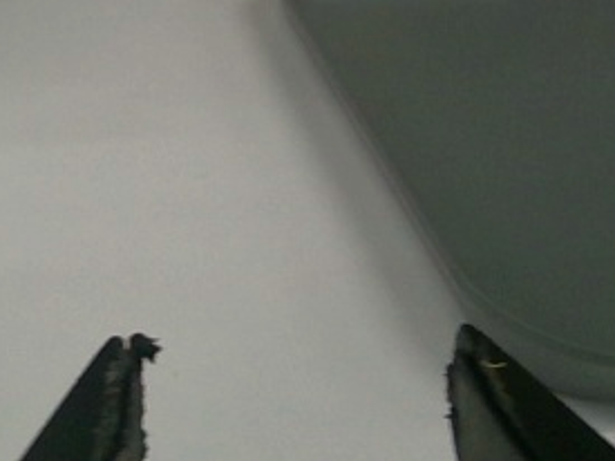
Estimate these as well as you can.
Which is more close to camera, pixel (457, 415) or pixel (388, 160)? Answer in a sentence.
Pixel (457, 415) sits closer.
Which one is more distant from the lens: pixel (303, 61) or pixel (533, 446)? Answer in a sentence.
Pixel (303, 61) is further away.
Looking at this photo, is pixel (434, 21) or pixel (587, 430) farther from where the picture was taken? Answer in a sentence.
Pixel (434, 21) is the farther one.
